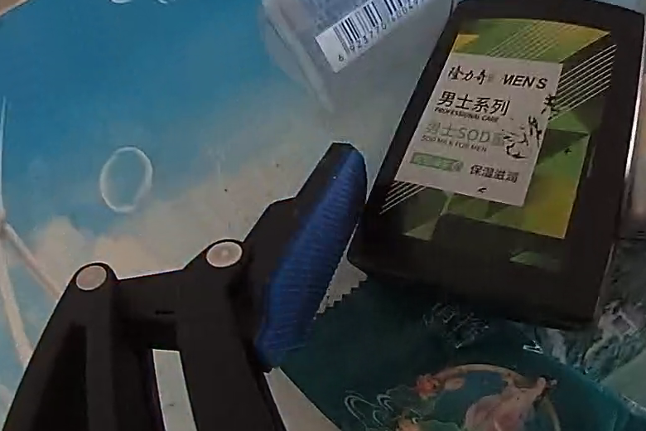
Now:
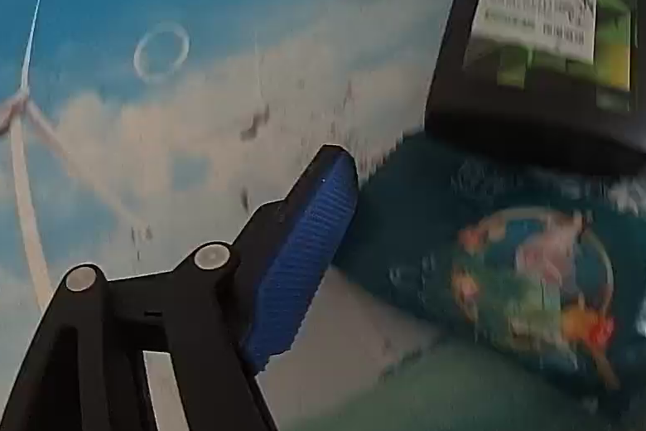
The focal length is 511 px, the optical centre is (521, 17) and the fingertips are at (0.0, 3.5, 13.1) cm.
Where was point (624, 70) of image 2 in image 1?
[563, 211]
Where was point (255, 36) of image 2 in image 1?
[219, 160]
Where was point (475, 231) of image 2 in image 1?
[432, 379]
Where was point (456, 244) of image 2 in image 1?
[412, 387]
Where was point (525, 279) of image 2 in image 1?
out of view
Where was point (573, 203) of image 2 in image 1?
[536, 362]
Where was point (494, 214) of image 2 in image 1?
[456, 366]
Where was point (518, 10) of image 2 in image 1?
[448, 149]
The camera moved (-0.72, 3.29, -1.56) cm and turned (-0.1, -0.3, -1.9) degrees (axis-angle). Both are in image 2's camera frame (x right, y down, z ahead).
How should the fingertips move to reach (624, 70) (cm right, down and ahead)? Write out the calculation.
Same point in image 1: (563, 211)
Lens distortion: small
With the camera's turn undone = (563, 211) rotated by (0.1, 0.3, 1.9) degrees = (559, 211)
Shift in y = 211 - 70 = 141 px
Pixels from centre = 211 - 17 = 194 px
Depth = (focal length · move down - pixels from centre · move ahead) / shift = (511 · 3.29 - 194 · (-1.56)) / 141 = (1681.19 - (-302.64)) / 141 = 1983.83 / 141 = 14.1 cm
Right of the camera = (x - centre x) · depth / focal length = (624 - 521) · 14.1 / 511 = 2.8 cm
Down from the camera = (y - centre y) · depth / focal length = (70 - 17) · 14.1 / 511 = 1.5 cm
From the fingertips = (right, down, depth) - fingertips = (2.8, 1.5, 14.1) - (0.0, 3.5, 13.1) = (2.8, -2.0, 1.0) cm
Would the fingertips close on that exact spot? maybe
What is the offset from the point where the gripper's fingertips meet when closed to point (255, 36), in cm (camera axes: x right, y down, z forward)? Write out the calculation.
Same point in image 1: (219, 160)
Lens distortion: too large to triangulate
Depth by eye ≈ 14.2 cm
Right of the camera ≈ -8.2 cm
Down from the camera ≈ 0.6 cm
From the fingertips = (right, down, depth) - fingertips = (-8.2, 0.6, 14.2) - (0.0, 3.5, 13.1) = (-8.2, -2.9, 1.1) cm
Would the fingertips close on that exact spot? no
